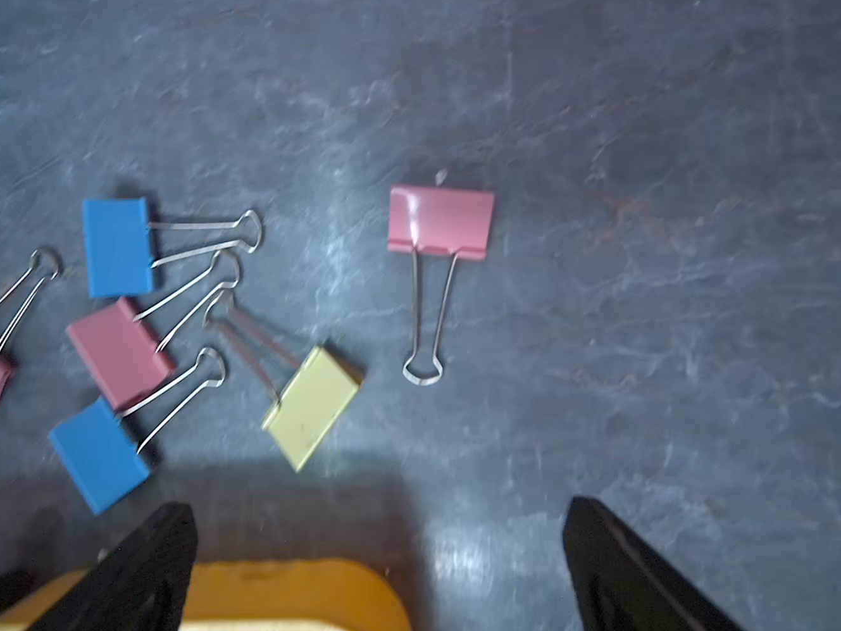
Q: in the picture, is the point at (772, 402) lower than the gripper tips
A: no
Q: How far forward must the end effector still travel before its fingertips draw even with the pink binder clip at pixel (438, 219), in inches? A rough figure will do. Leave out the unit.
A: 6
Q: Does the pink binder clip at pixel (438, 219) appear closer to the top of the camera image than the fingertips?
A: yes
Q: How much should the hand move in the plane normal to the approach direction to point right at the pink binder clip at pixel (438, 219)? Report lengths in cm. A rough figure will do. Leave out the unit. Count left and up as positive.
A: -3, 2
